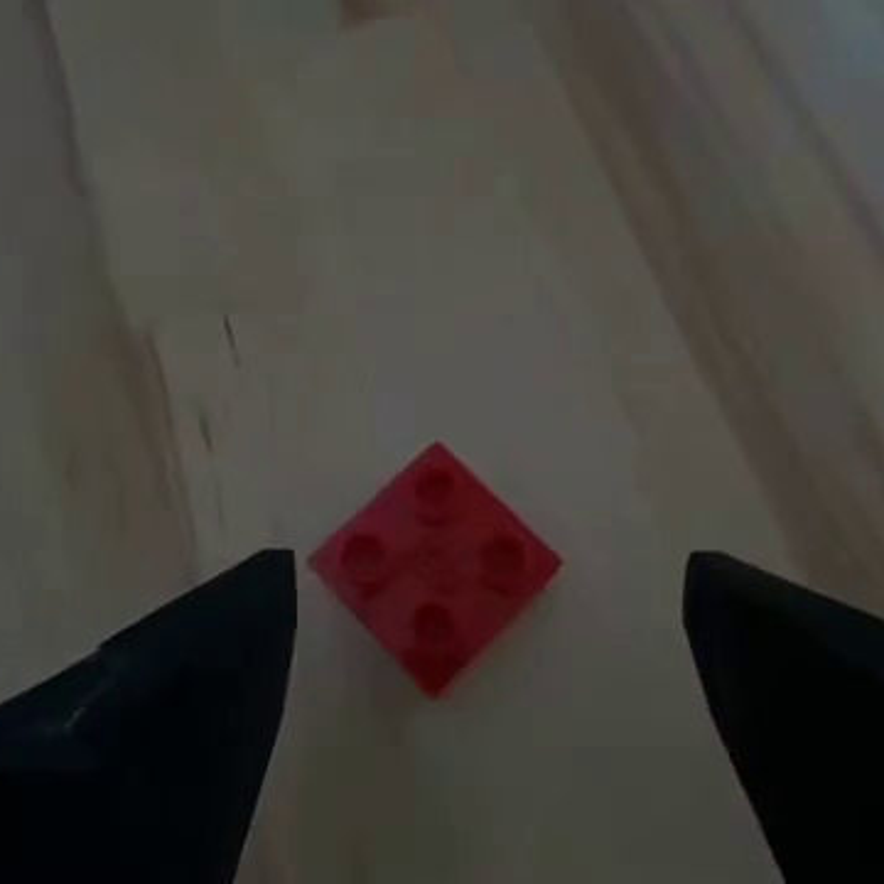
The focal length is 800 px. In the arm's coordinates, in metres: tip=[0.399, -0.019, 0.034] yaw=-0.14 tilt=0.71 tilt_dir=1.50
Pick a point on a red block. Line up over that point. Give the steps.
Red block: pixel (433, 563)
Spot straight below the gripper: (496, 607)
Offset right in the image ≈ -0.010 m
Offset up in the image ≈ 0.007 m
Image right, in the arm's axes = (cos(yaw), sin(yaw)) = (cos(-0.14), sin(-0.14)) = (0.990, -0.140)
Image up, in the arm's axes = (-sin(yaw), cos(yaw)) = (0.140, 0.990)
Move = offset right × image right + offset up × image up = -0.010 × (0.990, -0.140) + 0.007 × (0.140, 0.990) = (-0.009, 0.008) m
New position = tip + move = (0.399, -0.019) + (-0.009, 0.008) = (0.390, -0.011) m
Length of the move = √((-0.009)² + 0.008²) = 0.012 m
Lined up before the move (within 0.02 m)? 0.012 < 0.02, so yes
